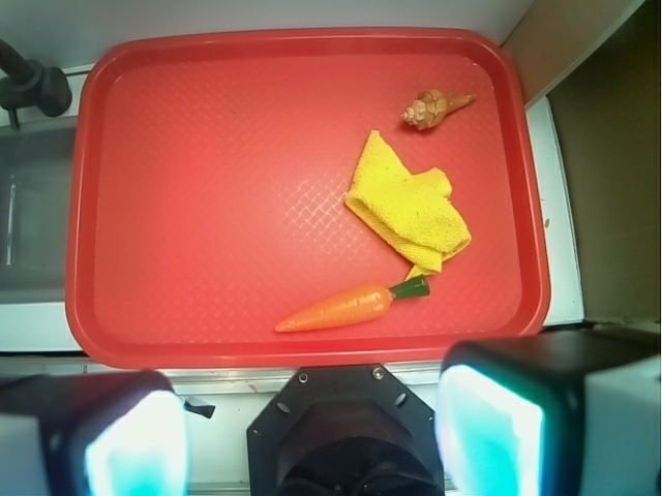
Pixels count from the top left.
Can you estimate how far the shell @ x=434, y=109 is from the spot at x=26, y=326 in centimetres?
Roughly 41.8 centimetres
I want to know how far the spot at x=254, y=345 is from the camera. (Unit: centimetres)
Roughly 28.5 centimetres
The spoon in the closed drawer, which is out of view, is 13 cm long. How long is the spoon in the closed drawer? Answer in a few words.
13 cm
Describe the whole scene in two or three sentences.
A red tray with rounded corners holds a spiral shell, a crumpled yellow cloth and an orange carrot with a short green top. The left side of the tray is empty. Dark gripper parts and two bright, glowing patches show along the bottom of the view.
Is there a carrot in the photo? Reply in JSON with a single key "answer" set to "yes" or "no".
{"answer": "yes"}
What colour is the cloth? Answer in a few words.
Bright yellow
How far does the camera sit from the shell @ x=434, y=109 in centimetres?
Roughly 29.4 centimetres
